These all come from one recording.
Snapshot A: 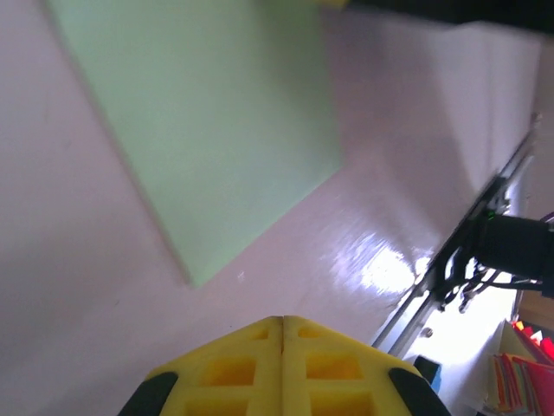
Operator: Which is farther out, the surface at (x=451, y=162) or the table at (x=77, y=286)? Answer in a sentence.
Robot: The farther one is the surface at (x=451, y=162).
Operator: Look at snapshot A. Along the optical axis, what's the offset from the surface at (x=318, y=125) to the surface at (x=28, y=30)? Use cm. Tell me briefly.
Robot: Something like -8.1 cm.
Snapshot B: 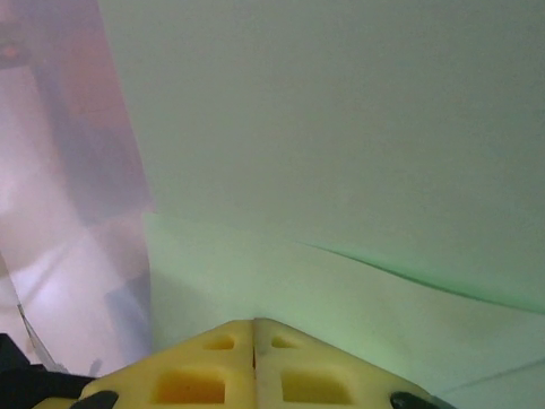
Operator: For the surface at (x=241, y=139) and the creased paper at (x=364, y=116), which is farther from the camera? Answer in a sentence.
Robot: The surface at (x=241, y=139) is the more distant one.
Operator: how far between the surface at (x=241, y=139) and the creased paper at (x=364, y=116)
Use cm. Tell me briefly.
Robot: approx 2.8 cm
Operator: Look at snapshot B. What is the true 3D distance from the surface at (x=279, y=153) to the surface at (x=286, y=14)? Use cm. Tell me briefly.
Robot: About 2.2 cm, straight-line.
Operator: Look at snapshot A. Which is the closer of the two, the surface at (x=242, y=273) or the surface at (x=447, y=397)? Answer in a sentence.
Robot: I'd say the surface at (x=242, y=273).
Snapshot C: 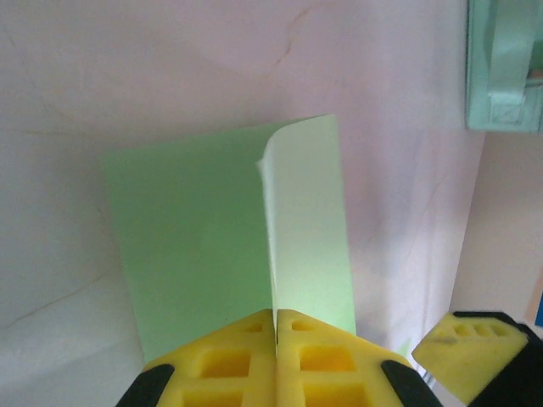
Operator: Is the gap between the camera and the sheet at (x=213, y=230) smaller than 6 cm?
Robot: No
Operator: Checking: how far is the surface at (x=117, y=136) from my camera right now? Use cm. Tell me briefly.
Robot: Around 9.4 cm.
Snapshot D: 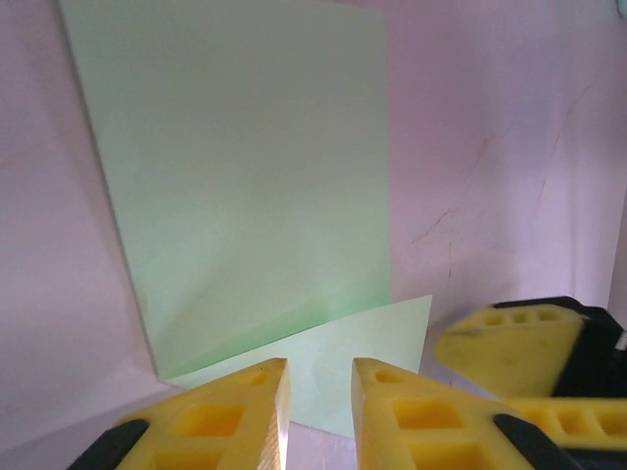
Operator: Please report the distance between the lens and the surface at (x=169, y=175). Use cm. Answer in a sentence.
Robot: I'd estimate 10.0 cm.
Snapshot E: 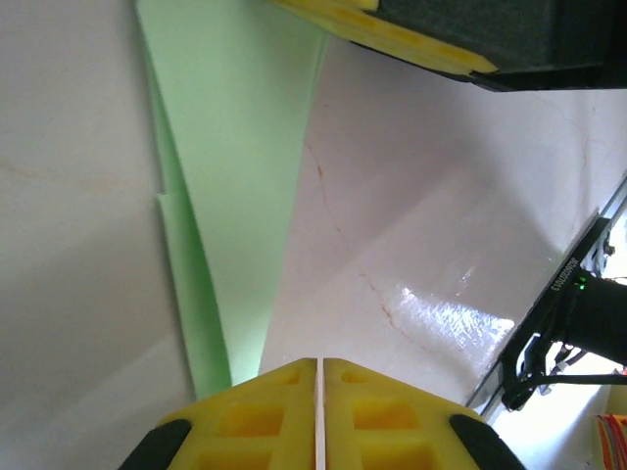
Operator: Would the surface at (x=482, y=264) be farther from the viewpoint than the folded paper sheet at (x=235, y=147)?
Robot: Yes
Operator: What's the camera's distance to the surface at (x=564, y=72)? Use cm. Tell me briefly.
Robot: Maybe 8.8 cm.
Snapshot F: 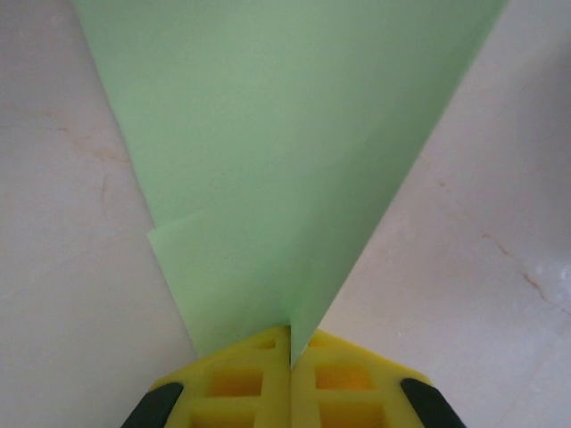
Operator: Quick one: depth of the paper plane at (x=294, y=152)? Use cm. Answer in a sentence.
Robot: That's 9.5 cm.
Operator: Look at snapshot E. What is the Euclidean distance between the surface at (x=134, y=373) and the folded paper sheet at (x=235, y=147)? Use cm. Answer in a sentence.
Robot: It's about 6.6 cm.
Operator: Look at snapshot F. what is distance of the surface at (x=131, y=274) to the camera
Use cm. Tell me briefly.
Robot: Approximately 8.6 cm.
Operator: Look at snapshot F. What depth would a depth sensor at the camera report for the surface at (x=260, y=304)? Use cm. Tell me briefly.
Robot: Depth: 9.5 cm.
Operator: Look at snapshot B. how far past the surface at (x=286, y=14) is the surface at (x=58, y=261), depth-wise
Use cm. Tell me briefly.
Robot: About 20.9 cm further away.
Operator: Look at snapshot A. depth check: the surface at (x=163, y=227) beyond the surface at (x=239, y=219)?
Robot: No
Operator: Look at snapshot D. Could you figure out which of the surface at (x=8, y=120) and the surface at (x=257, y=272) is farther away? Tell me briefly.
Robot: The surface at (x=257, y=272), I'd say.
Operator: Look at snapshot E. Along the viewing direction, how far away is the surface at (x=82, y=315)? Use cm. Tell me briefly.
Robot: Close to 8.9 cm.
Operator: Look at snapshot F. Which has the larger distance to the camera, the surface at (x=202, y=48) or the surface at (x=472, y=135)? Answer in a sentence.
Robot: My answer is the surface at (x=472, y=135).
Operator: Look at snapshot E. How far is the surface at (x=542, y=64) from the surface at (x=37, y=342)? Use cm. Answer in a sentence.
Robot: I'd say 11.8 cm.
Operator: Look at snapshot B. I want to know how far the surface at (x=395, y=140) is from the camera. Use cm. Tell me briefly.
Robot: Somewhere near 5.5 cm.
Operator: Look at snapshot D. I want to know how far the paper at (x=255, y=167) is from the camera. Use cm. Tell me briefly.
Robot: 11.7 cm, roughly.
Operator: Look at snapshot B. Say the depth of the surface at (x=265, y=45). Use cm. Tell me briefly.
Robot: Somewhere near 6.7 cm.
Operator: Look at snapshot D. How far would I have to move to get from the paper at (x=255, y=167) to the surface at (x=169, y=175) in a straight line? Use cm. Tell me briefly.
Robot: Straight line: 2.6 cm.
